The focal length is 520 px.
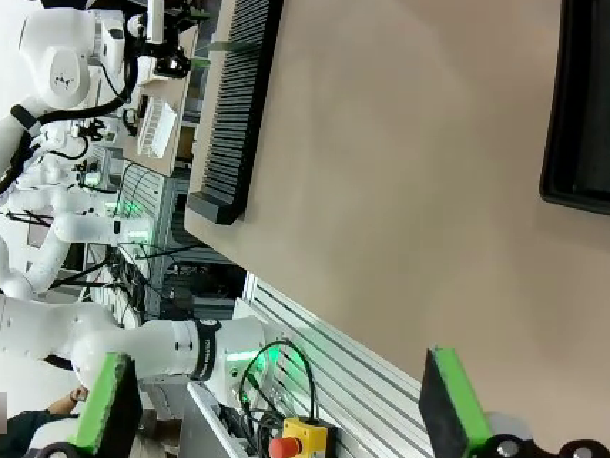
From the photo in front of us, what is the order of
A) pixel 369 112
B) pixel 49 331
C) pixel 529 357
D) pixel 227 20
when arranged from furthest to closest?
pixel 227 20 > pixel 49 331 > pixel 369 112 > pixel 529 357

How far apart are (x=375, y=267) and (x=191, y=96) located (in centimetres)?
172.6

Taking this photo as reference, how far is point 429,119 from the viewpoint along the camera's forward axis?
0.496m

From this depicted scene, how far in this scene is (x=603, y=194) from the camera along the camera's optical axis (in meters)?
0.318

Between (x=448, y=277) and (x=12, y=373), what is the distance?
16.367ft

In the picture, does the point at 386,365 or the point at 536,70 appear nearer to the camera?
the point at 536,70

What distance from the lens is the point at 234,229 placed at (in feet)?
2.946

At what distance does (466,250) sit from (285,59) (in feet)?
1.586

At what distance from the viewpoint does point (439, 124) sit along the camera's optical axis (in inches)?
19.02

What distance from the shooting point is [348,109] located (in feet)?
2.042

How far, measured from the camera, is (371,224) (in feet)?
1.854

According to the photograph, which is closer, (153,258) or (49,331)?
(49,331)

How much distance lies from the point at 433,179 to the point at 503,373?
7.71 inches

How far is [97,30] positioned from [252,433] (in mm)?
837

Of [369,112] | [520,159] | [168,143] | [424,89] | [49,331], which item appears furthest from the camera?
[168,143]

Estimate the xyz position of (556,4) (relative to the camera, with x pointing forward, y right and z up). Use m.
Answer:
(0.363, 0.213, 0.183)

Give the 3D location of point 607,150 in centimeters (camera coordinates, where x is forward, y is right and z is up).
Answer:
(31.7, 21.6, 5.3)

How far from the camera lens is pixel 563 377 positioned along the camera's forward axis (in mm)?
337

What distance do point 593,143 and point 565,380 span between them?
0.564 ft

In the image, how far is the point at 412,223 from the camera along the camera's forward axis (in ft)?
1.665

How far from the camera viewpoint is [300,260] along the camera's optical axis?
68.9cm

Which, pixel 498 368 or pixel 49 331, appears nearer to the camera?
pixel 498 368

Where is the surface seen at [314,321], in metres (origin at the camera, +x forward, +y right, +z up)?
(0.919, 0.018, -0.168)
